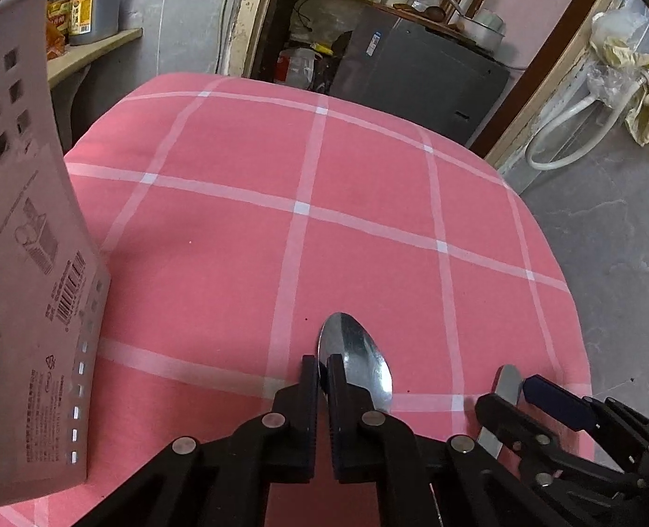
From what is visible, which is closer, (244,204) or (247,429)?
(247,429)

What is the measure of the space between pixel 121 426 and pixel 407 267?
173mm

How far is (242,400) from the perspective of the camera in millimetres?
107

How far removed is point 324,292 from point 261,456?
3.75 inches

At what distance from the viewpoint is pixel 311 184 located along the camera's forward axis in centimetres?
18.1

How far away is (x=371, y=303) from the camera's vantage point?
0.151 m

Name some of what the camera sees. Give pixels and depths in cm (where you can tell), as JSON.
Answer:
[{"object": "white perforated utensil holder", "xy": [11, 291]}, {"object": "steel spoon", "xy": [365, 361], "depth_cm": 12.1}, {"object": "pink checked tablecloth", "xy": [232, 253], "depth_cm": 14.3}, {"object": "knife", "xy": [508, 380], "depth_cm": 14.1}]

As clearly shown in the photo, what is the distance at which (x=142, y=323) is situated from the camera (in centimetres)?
10.9

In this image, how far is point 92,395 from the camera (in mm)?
84

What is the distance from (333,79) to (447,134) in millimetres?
679

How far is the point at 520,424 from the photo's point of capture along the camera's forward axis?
90mm

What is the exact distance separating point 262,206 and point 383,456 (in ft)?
0.461

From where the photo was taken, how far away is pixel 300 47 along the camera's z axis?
1237 millimetres

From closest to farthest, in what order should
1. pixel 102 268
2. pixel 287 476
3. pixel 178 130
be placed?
1. pixel 287 476
2. pixel 102 268
3. pixel 178 130

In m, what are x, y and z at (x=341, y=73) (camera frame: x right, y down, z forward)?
(0.078, -0.868, 1.103)

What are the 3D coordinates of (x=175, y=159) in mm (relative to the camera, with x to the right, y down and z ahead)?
(-97, -71, 163)

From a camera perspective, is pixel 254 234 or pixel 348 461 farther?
pixel 254 234

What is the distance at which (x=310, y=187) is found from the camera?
0.180m
